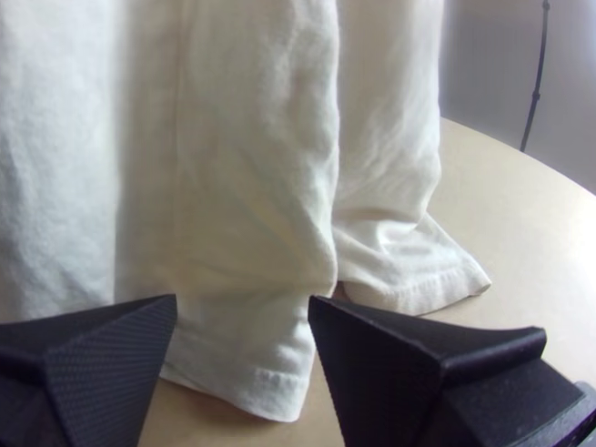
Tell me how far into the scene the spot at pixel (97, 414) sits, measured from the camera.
around 4.7 centimetres
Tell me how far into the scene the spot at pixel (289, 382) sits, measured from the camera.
around 12.0 centimetres
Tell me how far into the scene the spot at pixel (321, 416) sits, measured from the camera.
around 12.4 centimetres
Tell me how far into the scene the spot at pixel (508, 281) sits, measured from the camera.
around 18.7 centimetres
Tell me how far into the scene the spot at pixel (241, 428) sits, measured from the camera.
around 11.7 centimetres
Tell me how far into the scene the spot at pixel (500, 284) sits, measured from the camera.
around 18.6 centimetres
